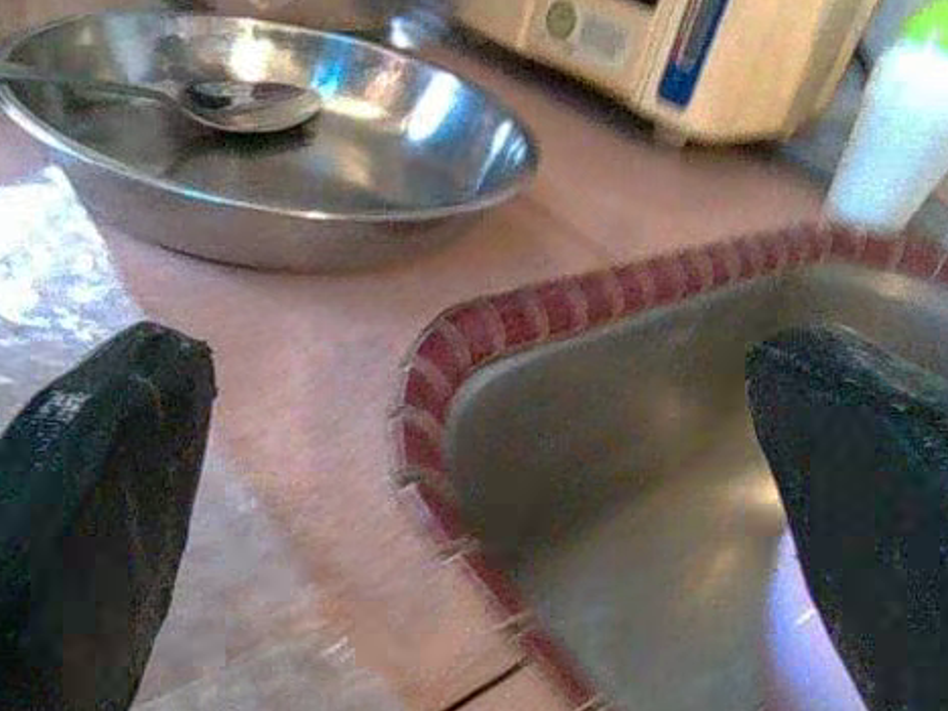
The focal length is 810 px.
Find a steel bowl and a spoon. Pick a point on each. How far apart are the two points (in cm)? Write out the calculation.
Steel bowl: pixel (409, 151), depth: about 32.5 cm
Spoon: pixel (232, 106), depth: about 32.2 cm
Gap in the image plane: about 7.2 cm
Depth gap = 32.5 - 32.2 = 0.3 cm
Total distance = sqrt(gap in the image plane^2 + depth gap^2) = sqrt(7.2^2 + 0.3^2) = 7.2 cm
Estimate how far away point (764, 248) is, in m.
0.353
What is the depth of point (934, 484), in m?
0.068
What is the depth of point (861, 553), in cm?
7.8
